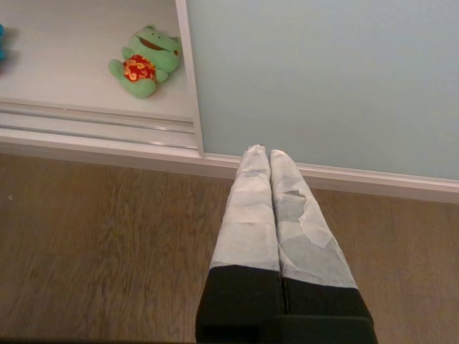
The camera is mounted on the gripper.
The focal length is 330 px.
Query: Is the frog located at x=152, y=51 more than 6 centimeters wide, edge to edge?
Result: yes
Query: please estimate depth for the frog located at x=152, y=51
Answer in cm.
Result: It's about 72.2 centimeters away.
